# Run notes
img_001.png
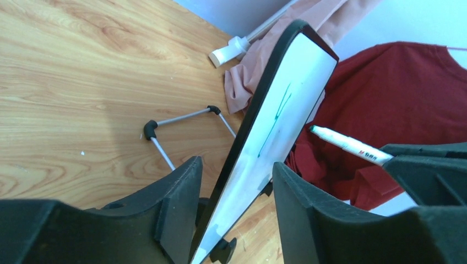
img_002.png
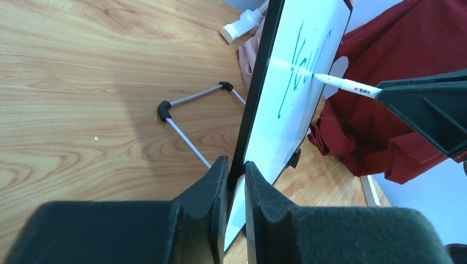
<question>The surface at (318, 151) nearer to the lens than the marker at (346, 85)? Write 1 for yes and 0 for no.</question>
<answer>0</answer>
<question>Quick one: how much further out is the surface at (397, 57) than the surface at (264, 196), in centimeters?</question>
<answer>50.1 centimeters</answer>
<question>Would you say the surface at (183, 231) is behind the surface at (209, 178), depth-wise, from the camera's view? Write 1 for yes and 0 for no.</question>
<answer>0</answer>
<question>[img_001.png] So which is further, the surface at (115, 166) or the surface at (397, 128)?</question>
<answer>the surface at (397, 128)</answer>
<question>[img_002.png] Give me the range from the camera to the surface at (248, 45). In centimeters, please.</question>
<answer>43.9 centimeters</answer>
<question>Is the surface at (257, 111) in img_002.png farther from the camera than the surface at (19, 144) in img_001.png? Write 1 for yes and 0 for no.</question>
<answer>0</answer>
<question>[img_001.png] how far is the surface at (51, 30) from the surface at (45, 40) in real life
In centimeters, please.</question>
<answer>1.6 centimeters</answer>
